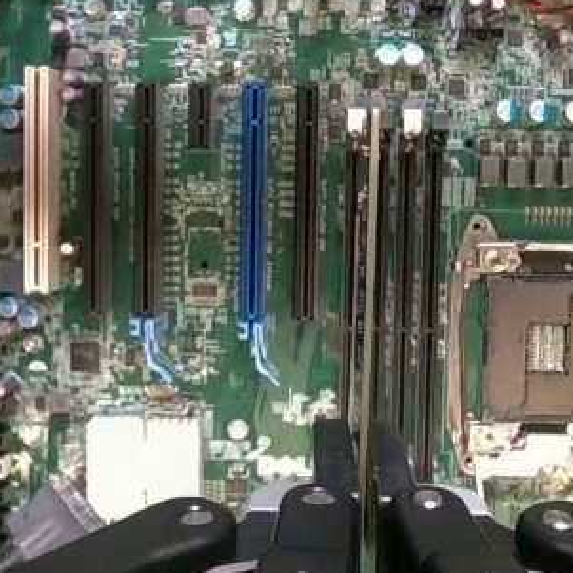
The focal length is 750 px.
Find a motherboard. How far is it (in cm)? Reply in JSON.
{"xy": [202, 238], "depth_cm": 29.2}
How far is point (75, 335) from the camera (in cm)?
29.4
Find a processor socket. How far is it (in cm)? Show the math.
Position in the image: (554, 345)
Endpoints: (544, 466), (547, 243)
Apparent size = sqrt((547 - 544)**2 + (466 - 243)**2) = 223 px
Physical size ~ 8.7 cm
Depth = focal length * physical size / apparent size = 750 * 8.7 / 223 = 29.3 cm
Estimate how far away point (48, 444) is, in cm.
29.6
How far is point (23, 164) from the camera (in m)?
0.286
